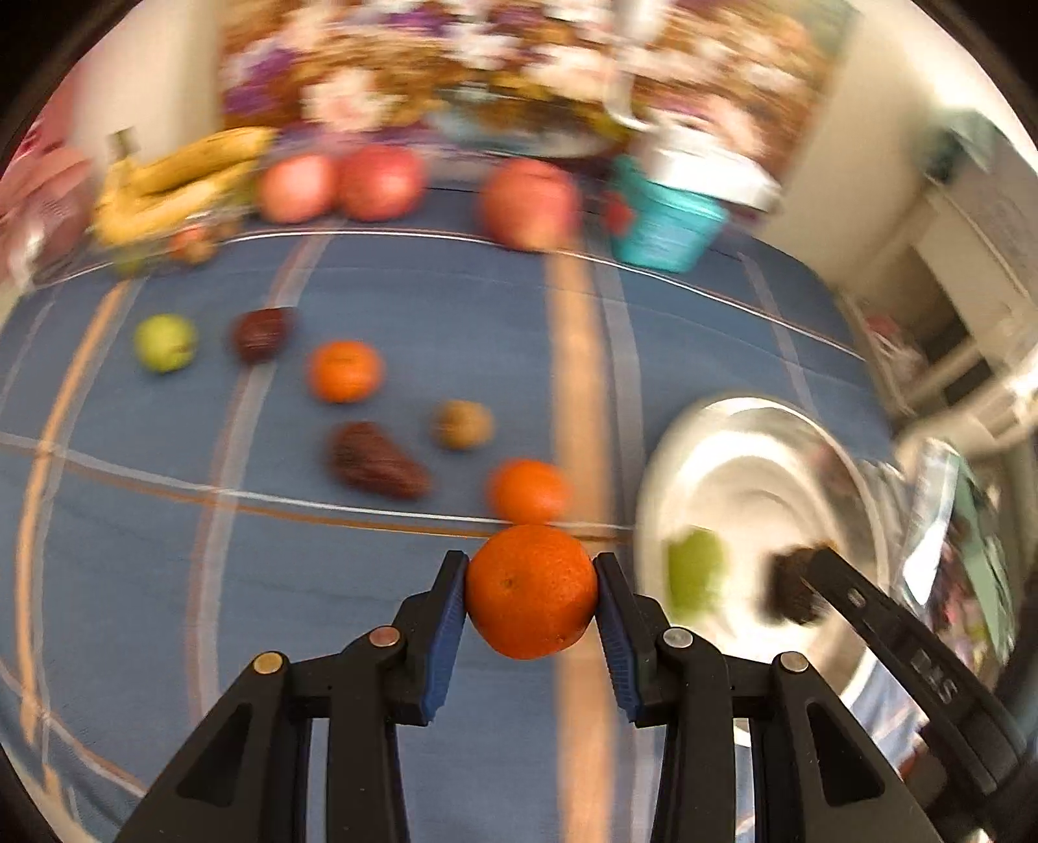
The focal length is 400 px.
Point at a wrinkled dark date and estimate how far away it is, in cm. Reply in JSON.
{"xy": [365, 460], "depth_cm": 17.9}
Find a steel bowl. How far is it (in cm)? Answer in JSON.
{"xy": [747, 469], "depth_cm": 25.3}
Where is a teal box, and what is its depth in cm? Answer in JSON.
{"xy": [672, 226], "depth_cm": 27.3}
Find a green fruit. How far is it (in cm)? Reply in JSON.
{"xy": [697, 566], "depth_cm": 18.7}
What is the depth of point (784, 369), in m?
0.31
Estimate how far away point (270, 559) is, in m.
0.17
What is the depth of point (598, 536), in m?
0.21
